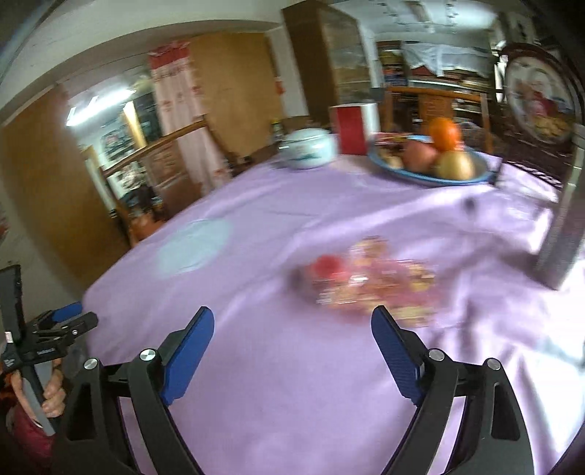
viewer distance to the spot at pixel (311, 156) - 49 cm.
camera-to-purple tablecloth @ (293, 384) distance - 17 cm.
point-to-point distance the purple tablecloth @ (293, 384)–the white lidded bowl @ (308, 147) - 47 cm.
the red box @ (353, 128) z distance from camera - 50 cm.
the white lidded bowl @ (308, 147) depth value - 48 cm.
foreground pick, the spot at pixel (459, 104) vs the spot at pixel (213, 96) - The spot at pixel (213, 96).
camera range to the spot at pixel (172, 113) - 138 cm.
